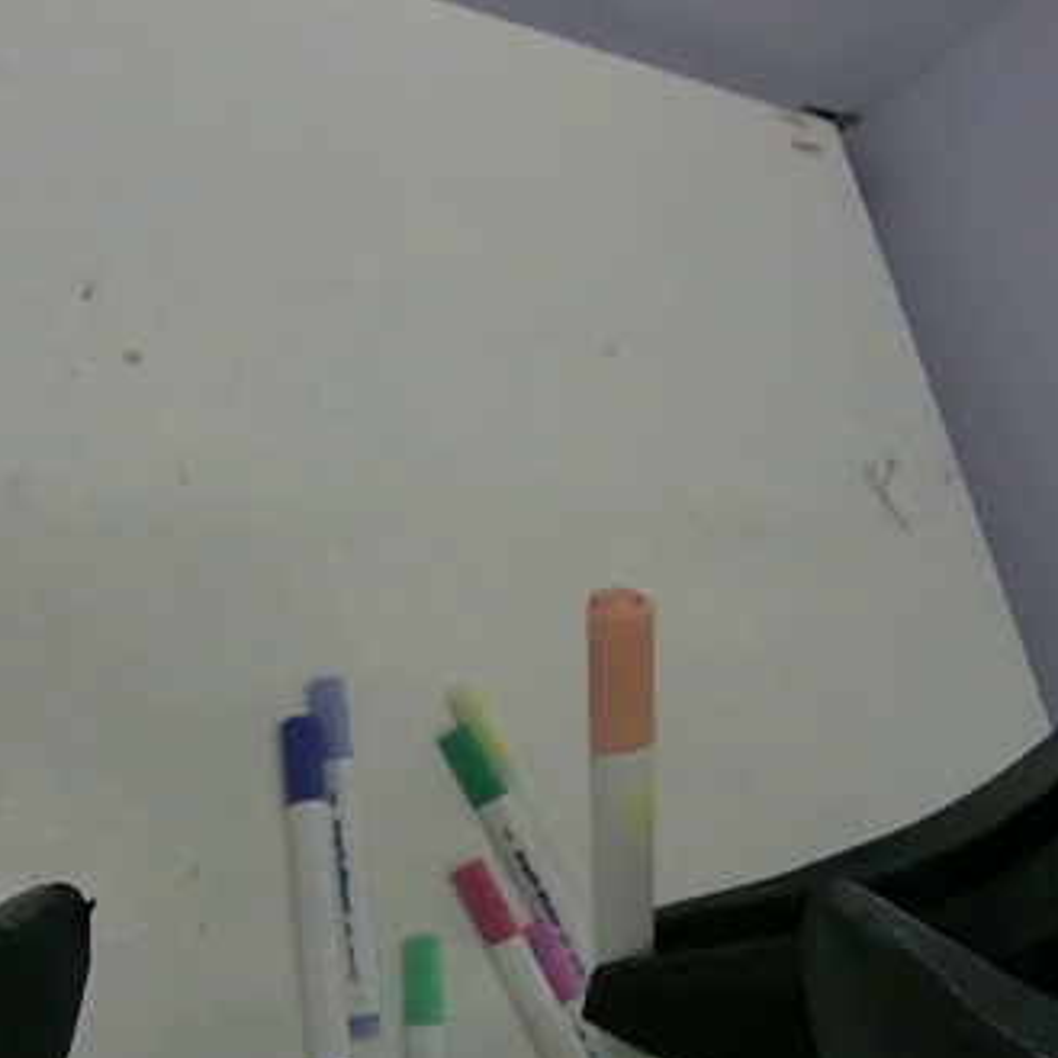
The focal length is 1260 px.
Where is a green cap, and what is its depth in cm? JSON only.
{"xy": [461, 747], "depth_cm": 46.9}
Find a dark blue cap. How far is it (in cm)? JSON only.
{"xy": [326, 693], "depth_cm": 43.9}
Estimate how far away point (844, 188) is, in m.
0.799
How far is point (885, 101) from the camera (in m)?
0.848
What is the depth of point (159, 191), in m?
0.468
